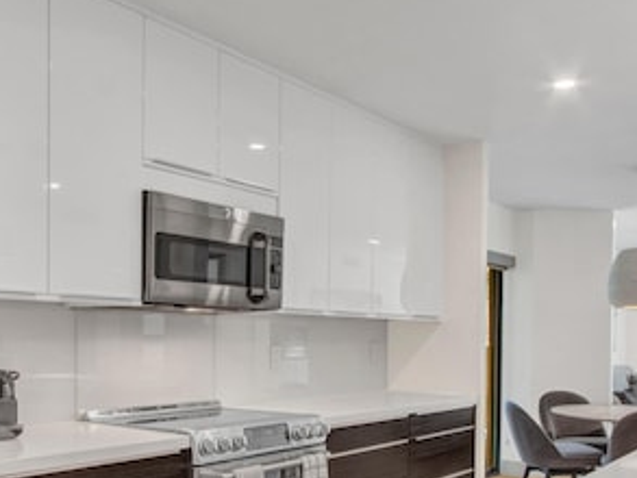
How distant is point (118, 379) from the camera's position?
2955 mm

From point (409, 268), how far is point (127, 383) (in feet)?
6.22

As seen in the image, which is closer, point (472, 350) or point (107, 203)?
point (107, 203)

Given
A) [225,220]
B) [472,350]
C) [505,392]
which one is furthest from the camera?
[505,392]

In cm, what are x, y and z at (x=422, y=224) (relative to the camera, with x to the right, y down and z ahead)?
(61, -7, 449)

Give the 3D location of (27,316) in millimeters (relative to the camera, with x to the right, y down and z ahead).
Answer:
(-1043, 281, 2676)

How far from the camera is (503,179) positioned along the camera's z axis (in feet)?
18.7

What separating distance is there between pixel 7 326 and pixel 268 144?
1.37 m

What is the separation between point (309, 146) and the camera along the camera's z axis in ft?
11.9

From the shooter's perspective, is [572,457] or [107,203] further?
[572,457]

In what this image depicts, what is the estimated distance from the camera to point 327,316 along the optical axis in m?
3.89

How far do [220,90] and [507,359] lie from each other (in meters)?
4.47

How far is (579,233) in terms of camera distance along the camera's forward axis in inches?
270

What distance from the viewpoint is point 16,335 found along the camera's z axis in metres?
2.63

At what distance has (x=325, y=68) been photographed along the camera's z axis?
11.4 feet

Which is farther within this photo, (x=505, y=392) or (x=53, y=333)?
(x=505, y=392)

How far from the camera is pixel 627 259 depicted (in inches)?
182

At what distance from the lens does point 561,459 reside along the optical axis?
454 cm

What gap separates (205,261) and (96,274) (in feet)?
1.58

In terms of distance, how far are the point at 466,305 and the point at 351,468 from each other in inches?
64.3

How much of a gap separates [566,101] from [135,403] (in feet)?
8.34

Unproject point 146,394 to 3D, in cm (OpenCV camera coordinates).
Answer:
(-71, 65, 305)

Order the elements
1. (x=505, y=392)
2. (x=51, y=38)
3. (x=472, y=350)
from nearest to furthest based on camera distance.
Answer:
(x=51, y=38), (x=472, y=350), (x=505, y=392)
